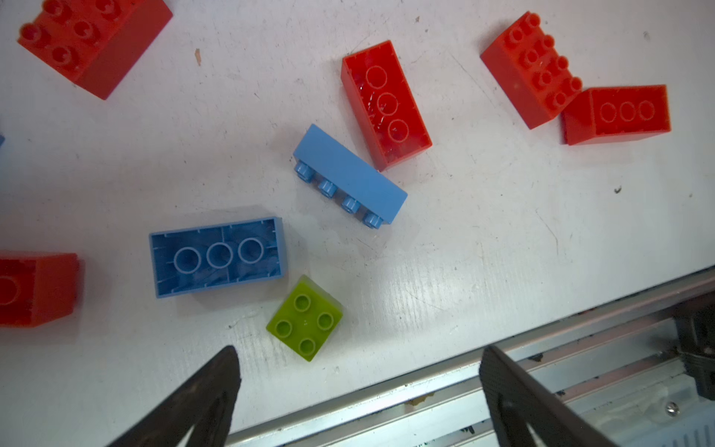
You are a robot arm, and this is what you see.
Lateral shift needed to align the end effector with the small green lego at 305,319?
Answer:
From here, 0.029 m left.
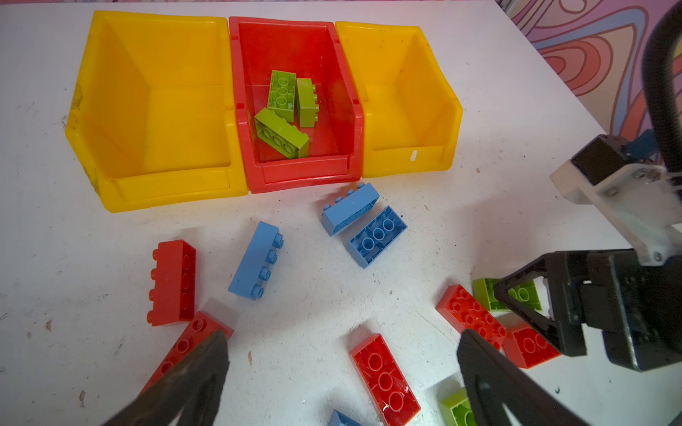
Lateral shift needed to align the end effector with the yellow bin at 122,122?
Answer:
From here, 0.216 m left.
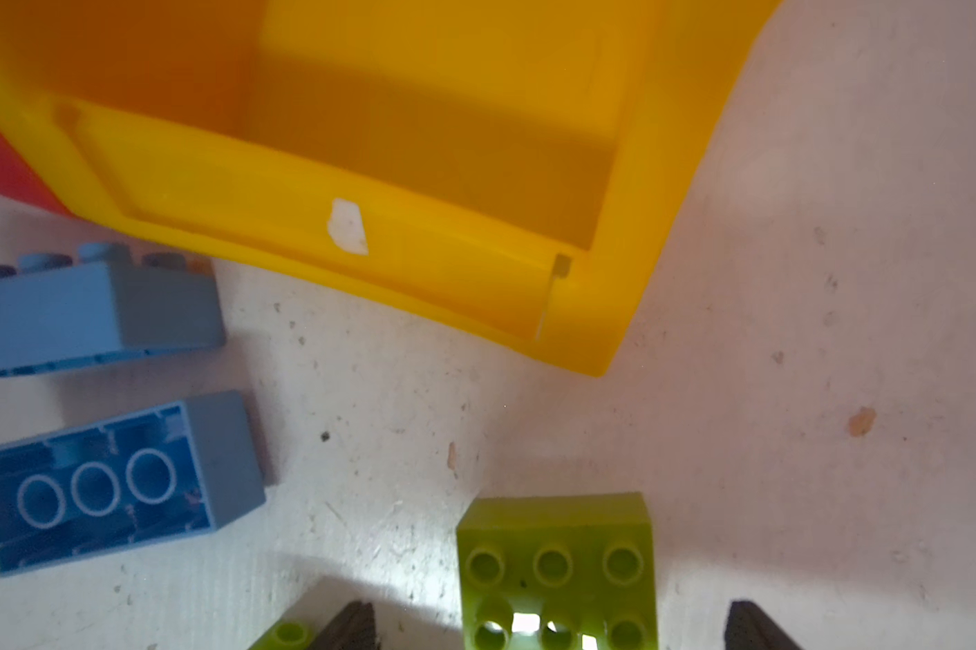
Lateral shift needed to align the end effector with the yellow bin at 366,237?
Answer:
From here, 0.032 m left.
